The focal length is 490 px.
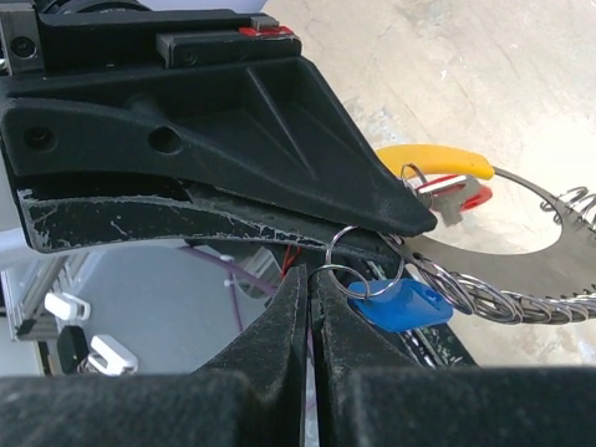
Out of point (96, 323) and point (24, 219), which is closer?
point (24, 219)

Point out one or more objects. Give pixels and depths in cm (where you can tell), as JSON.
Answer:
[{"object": "blue key", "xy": [398, 304], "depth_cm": 14.5}, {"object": "keyring", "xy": [577, 279]}, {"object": "red key", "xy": [473, 201]}]

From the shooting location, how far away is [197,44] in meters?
0.156

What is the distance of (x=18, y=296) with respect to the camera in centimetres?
123.1

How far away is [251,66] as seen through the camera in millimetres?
164

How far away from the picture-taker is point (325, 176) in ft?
0.491

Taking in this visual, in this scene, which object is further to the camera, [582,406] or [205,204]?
[205,204]

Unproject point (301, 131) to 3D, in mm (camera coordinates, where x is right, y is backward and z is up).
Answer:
(1, -165, 31)

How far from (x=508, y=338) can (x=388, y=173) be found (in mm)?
277

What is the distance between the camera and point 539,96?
0.377m

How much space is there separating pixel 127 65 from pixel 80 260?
0.822 meters

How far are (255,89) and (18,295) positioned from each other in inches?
50.56

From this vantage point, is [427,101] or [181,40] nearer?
[181,40]

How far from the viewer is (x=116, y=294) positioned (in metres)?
0.789

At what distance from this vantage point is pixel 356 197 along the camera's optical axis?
0.474 feet

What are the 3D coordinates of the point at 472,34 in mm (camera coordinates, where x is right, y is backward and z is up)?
(154, -424, 167)

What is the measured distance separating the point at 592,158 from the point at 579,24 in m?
0.107

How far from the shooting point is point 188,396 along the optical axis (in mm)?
34
